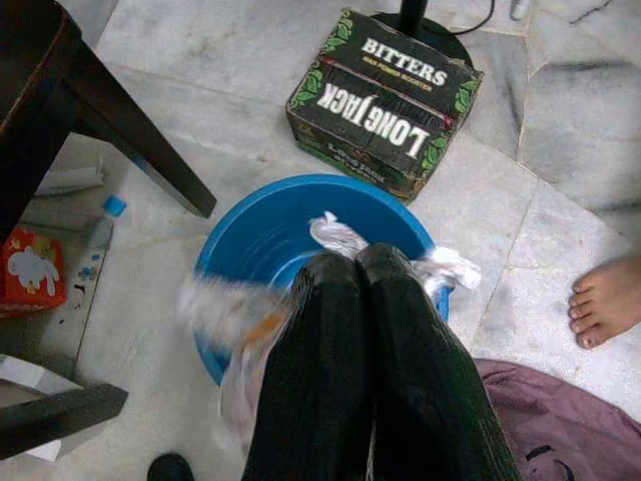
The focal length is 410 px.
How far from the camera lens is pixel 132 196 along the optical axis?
703mm

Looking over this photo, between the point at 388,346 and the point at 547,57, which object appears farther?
the point at 547,57

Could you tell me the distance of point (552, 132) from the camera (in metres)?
0.733

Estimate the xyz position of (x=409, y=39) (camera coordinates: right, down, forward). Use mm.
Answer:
(130, -291, 596)

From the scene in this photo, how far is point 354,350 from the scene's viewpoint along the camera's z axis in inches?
2.43

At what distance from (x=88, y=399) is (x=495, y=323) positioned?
1.997 ft

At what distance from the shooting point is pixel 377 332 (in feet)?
0.221

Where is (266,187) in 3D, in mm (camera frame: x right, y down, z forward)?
(-60, -56, 457)

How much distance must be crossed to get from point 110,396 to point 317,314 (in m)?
0.648

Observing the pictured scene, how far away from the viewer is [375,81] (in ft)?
1.934

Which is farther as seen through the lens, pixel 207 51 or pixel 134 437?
pixel 207 51

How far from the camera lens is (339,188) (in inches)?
18.65

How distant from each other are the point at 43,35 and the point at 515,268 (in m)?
0.678

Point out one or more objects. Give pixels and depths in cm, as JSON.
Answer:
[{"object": "bottle", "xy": [97, 231], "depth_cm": 68.8}, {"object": "blue bucket", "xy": [250, 235], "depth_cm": 49.1}]

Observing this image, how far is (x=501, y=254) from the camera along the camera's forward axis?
0.684 meters

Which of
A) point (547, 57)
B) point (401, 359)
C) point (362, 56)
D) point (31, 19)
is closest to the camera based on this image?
point (401, 359)

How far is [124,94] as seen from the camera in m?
0.388

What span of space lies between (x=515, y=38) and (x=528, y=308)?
0.504m
